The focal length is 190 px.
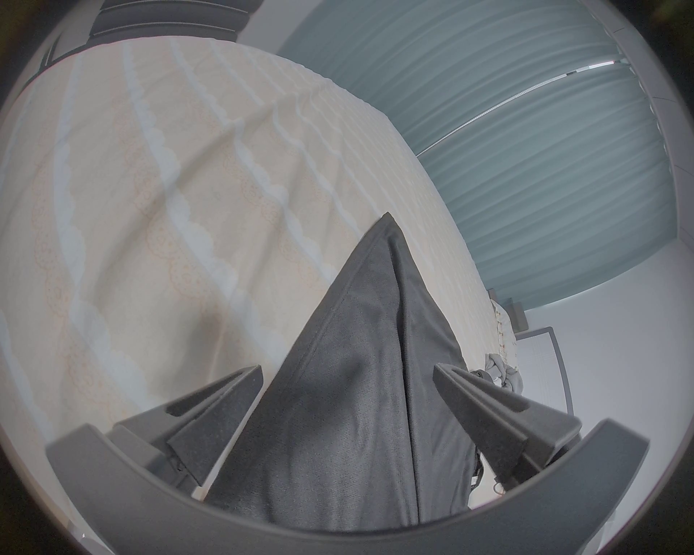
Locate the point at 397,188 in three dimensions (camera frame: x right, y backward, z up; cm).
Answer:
(11.5, -38.5, 19.6)

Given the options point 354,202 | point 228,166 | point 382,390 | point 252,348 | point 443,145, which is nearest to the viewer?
point 252,348

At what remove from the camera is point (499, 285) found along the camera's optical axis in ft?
4.683

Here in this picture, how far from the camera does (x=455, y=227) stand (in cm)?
91.0

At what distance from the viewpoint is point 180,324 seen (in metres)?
0.076

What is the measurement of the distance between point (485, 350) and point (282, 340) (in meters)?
0.768

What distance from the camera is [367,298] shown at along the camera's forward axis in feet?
0.564

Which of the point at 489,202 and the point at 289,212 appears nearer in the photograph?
the point at 289,212

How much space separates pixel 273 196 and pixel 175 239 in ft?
0.273

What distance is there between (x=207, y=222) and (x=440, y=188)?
149.3 centimetres

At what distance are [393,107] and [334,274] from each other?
150.4cm

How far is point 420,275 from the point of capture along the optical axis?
0.301 metres

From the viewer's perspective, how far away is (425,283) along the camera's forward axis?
0.996 feet

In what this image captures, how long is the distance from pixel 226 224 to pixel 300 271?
0.063 m

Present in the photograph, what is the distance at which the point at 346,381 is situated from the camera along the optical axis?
0.126 metres

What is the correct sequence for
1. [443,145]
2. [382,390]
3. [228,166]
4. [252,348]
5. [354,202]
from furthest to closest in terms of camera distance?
1. [443,145]
2. [354,202]
3. [382,390]
4. [228,166]
5. [252,348]

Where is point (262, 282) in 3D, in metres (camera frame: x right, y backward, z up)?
(-0.054, -0.117, -0.004)

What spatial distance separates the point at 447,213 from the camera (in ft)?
2.897

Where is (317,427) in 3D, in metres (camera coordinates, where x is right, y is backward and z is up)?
(-0.018, -0.099, -0.096)

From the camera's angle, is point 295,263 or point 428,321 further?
point 428,321

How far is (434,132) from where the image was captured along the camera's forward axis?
1008 millimetres

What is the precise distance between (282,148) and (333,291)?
16.0 cm

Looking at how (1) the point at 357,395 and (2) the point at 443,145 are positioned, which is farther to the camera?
(2) the point at 443,145
